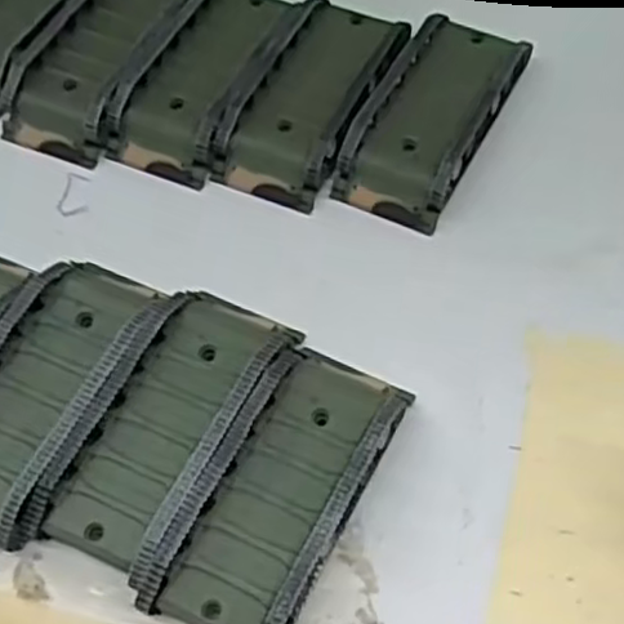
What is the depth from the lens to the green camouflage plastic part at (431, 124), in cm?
33.9
